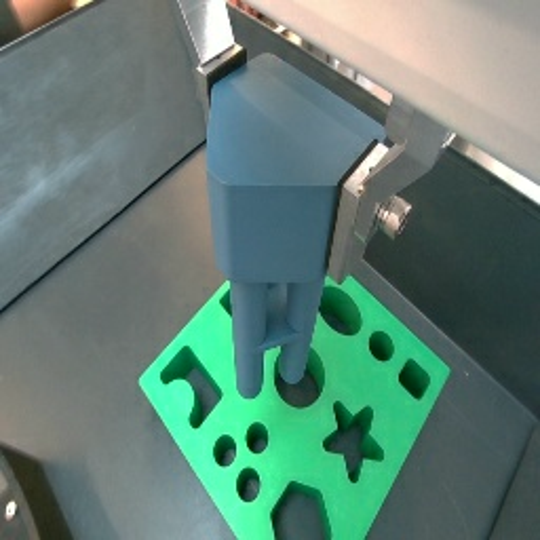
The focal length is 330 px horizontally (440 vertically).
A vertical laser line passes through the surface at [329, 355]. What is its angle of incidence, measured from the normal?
1°
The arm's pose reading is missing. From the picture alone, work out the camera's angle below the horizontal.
57°
